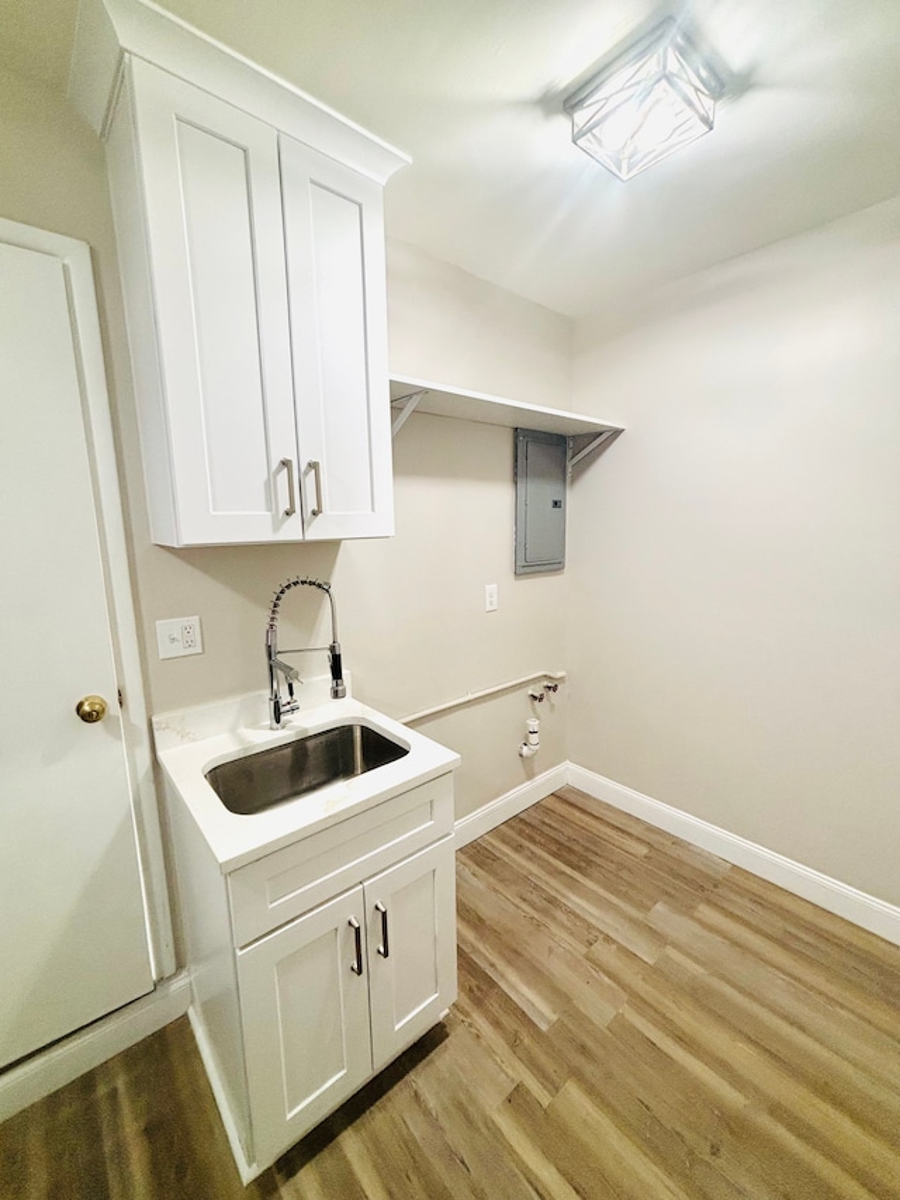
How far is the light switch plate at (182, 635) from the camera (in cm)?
138.6
